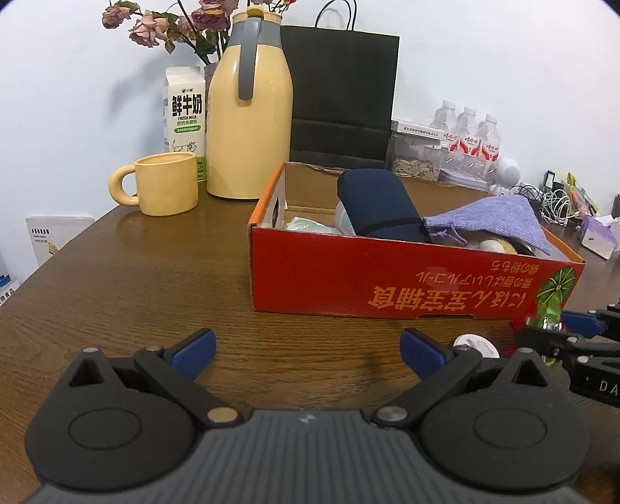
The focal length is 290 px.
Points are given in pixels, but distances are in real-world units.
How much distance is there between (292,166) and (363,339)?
0.847 ft

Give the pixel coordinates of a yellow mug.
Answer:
(163, 188)

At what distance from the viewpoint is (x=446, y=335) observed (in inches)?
8.07

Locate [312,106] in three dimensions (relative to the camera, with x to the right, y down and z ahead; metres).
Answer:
(0.008, -0.292, 0.499)

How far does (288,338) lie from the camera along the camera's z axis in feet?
0.644

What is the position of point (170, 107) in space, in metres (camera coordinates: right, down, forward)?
(-0.245, -0.269, 0.423)

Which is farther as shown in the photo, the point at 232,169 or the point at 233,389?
the point at 232,169

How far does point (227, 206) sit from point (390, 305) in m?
0.288

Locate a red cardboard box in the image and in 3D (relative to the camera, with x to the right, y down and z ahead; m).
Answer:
[388, 283], at (0.056, 0.017, 0.198)

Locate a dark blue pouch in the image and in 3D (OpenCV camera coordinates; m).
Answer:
[382, 202], at (0.065, -0.050, 0.247)

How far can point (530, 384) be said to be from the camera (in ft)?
0.224

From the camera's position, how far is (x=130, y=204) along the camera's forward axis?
373mm

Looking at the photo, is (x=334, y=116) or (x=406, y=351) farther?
(x=334, y=116)

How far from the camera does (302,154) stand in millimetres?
538

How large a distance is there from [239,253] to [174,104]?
1.124ft

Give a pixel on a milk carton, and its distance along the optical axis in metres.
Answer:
(184, 113), 0.441 metres

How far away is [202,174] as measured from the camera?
516 millimetres

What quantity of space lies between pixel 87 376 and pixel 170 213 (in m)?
0.336

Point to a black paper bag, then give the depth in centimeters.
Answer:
(341, 89), 47.9 centimeters

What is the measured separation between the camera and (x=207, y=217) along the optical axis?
0.370m

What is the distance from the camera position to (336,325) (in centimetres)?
21.1

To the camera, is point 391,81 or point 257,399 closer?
point 257,399

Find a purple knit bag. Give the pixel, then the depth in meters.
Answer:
[500,219], 0.223 meters
